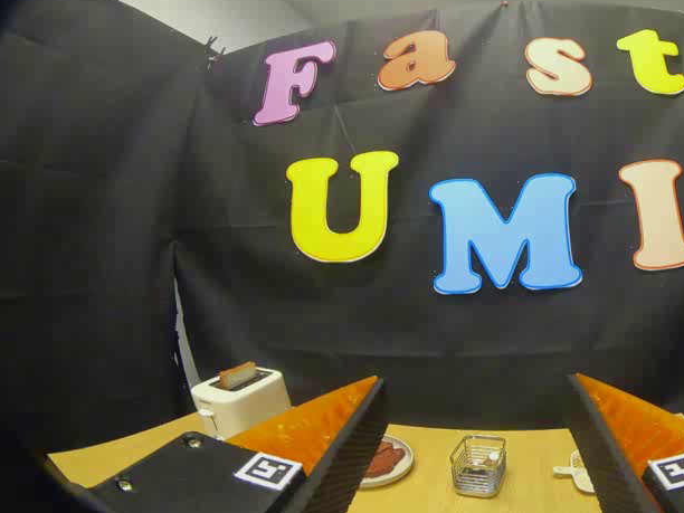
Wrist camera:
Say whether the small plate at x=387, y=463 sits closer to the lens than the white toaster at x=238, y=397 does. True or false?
True
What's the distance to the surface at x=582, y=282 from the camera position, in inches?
Approximately 25.5 in
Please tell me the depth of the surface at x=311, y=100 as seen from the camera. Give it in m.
Approximately 1.030 m
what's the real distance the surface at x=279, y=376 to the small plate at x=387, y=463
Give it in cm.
Approximately 30.9 cm
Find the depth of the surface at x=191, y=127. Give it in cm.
Approximately 128.7 cm
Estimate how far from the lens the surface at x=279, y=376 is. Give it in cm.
Approximately 74.8 cm
